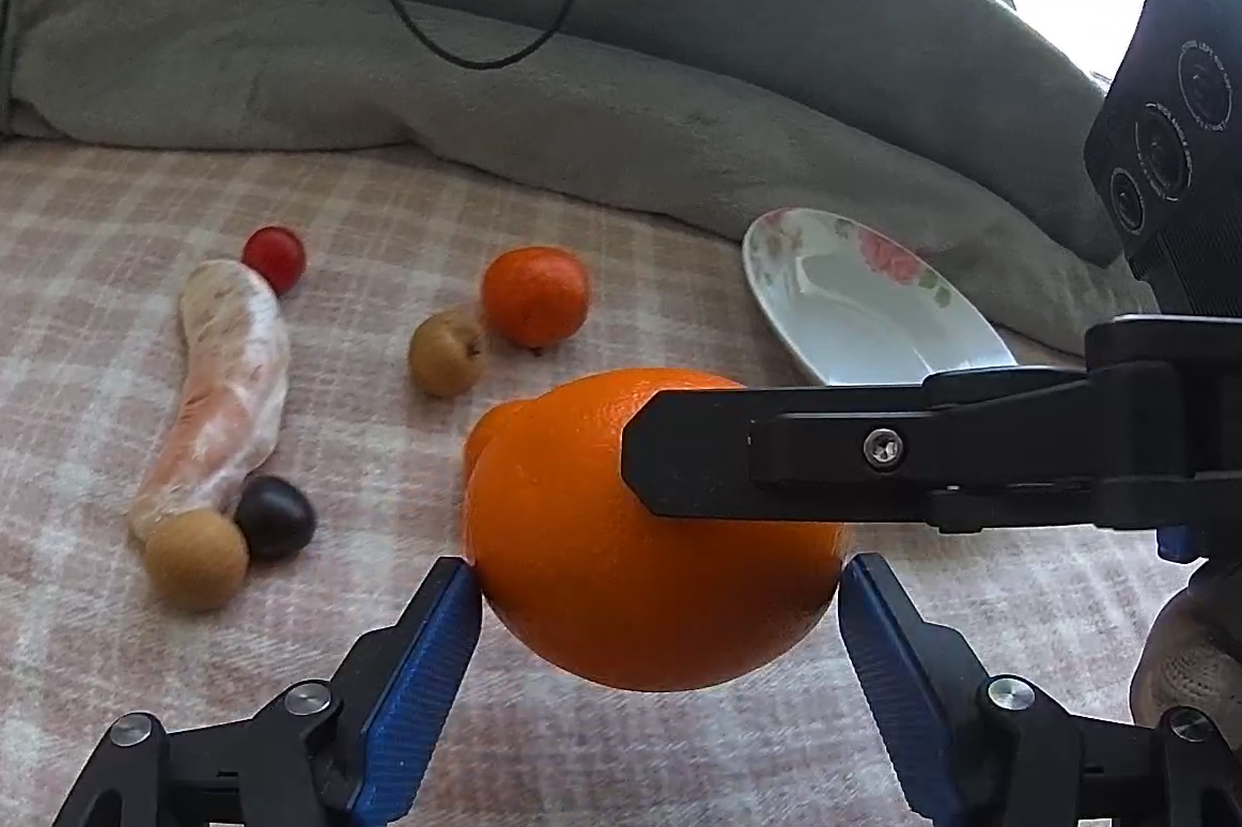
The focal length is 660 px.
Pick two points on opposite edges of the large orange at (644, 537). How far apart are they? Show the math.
Actual span ≈ 6.2 cm
Edges: (541, 396), (743, 672)
Span in the image = √((743 − 541)² + (672 − 396)²) = 342 px
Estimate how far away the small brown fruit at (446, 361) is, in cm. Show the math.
Actual span ≈ 2.8 cm
Edges: (446, 311), (446, 398)
Span in the image = 398 − 311 = 87 px
Distance from the camera = focal length × actual span / span in the image = 660 × 2.8 / 87 = 21.2 cm
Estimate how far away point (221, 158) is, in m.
0.242
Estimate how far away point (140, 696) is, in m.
0.110
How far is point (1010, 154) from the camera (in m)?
0.399
